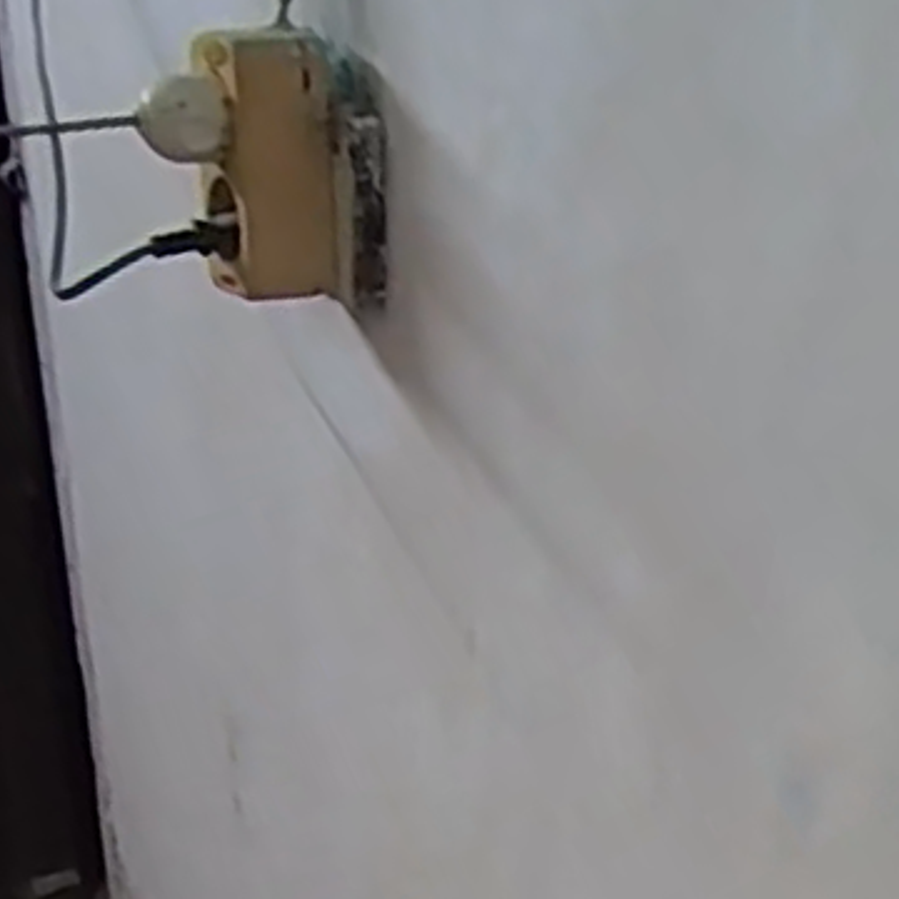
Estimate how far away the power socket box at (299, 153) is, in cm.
62.4
